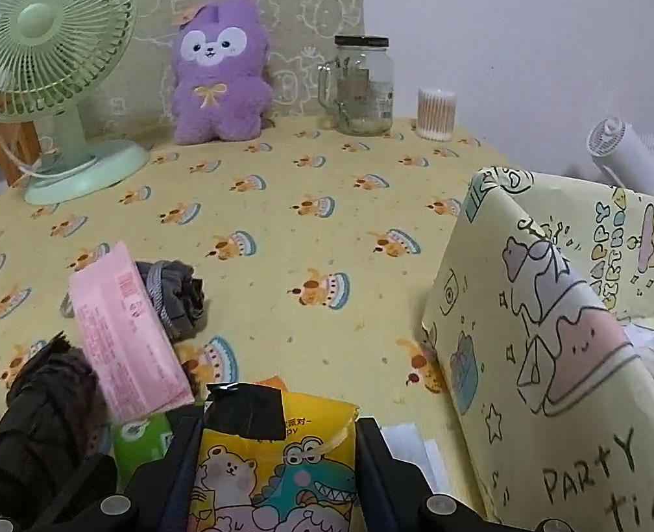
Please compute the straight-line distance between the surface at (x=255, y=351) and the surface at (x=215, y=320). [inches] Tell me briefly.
Best guess: 1.4 inches.
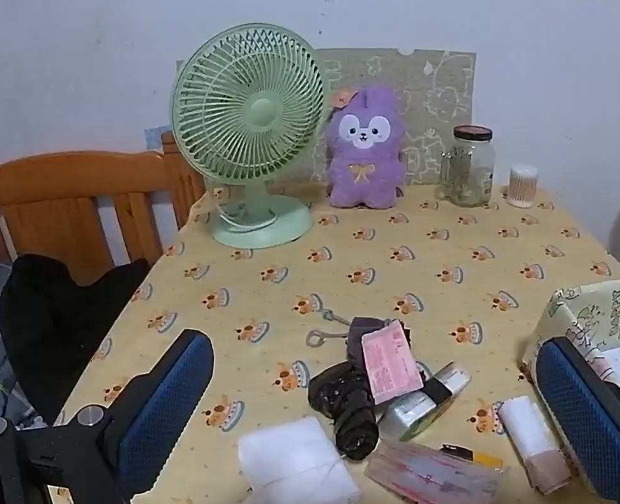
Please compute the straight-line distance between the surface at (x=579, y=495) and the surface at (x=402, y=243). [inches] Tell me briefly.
Best guess: 16.6 inches.
